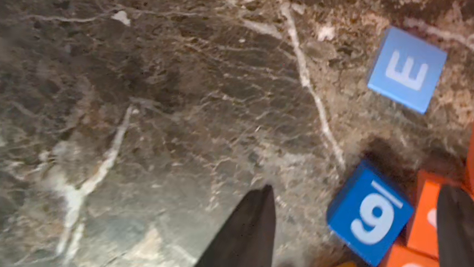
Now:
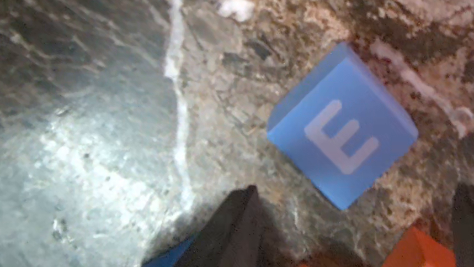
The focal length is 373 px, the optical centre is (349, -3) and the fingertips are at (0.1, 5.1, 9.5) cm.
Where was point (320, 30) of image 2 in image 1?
[373, 26]
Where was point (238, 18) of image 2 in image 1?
[329, 38]
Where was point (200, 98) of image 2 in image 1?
[325, 90]
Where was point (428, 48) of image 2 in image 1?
[435, 10]
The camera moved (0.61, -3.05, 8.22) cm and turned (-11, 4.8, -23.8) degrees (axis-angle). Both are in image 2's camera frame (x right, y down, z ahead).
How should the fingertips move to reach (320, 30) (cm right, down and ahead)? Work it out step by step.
Match in image 1: (373, 26)
Lens distortion: small
With the camera's turn undone = (373, 26) rotated by (11, -4.8, 23.8) degrees = (344, -43)
Disparity in y = -43 - 30 = -73 px
Pixels from centre = -43 - (-3) = -40 px
Depth = (focal length * move down - pixels from centre * move ahead) / disparity = (373 * (-3.05) - (-40) * 8.22) / (-73) = (-1137.65 - (-328.8)) / (-73) = -808.85 / (-73) = 11.1 cm
Right of the camera = (x - centre x) * depth / focal length = (320 - 349) * 11.1 / 373 = -0.9 cm
Down from the camera = (y - centre y) * depth / focal length = (30 - (-3)) * 11.1 / 373 = 1.0 cm
Offset = (right, down, depth) - fingertips = (-0.9, 1.0, 11.1) - (0.1, 5.1, 9.5) = (-1.0, -4.1, 1.6) cm
Is that point where the fingertips would close? no
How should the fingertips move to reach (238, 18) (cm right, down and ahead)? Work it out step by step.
Match in image 1: (329, 38)
Lens distortion: small
With the camera's turn undone = (329, 38) rotated by (11, -4.8, 23.8) degrees = (298, -50)
Disparity in y = -50 - 18 = -68 px
Pixels from centre = -50 - (-3) = -47 px
Depth = (focal length * move down - pixels from centre * move ahead) / disparity = (373 * (-3.05) - (-47) * 8.22) / (-68) = (-1137.65 - (-386.34)) / (-68) = -751.31 / (-68) = 11.0 cm
Right of the camera = (x - centre x) * depth / focal length = (238 - 349) * 11.0 / 373 = -3.3 cm
Down from the camera = (y - centre y) * depth / focal length = (18 - (-3)) * 11.0 / 373 = 0.6 cm
Offset = (right, down, depth) - fingertips = (-3.3, 0.6, 11.0) - (0.1, 5.1, 9.5) = (-3.4, -4.5, 1.5) cm
Is that point where the fingertips would close? no
